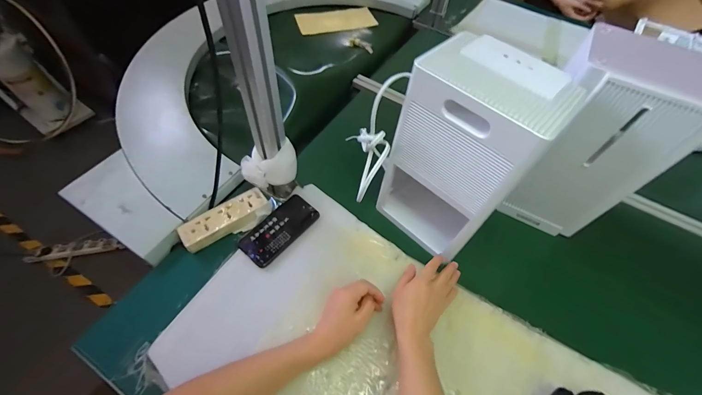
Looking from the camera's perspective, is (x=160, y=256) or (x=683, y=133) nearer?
(x=683, y=133)

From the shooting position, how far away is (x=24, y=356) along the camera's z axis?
1.392 m

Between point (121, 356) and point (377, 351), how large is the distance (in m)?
0.415

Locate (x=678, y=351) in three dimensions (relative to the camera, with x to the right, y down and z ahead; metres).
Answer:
(0.782, 0.369, 0.747)

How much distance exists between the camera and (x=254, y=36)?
37.9cm

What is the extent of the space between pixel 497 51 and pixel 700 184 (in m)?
0.956

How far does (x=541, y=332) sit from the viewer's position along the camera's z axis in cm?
55.2

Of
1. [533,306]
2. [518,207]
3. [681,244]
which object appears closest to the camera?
[518,207]

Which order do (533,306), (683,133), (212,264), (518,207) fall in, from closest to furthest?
(683,133) → (212,264) → (518,207) → (533,306)

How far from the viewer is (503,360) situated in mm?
517

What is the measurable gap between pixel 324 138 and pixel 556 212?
1.842 feet

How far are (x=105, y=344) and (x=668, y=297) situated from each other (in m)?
1.240

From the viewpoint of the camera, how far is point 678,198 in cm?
95.5

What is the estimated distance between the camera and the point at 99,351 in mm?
507

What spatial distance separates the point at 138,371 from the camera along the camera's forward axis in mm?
492

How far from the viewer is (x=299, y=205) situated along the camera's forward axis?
25.38 inches

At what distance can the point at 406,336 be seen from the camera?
467mm

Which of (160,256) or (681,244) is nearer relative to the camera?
(160,256)

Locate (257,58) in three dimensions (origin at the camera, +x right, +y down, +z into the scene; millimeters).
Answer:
(-120, -178, 401)

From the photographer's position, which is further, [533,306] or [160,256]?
[533,306]

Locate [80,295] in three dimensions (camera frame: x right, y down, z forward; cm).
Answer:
(-128.0, 46.4, 148.0)

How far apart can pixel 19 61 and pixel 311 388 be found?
2153 mm

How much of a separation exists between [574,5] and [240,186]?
158.1cm
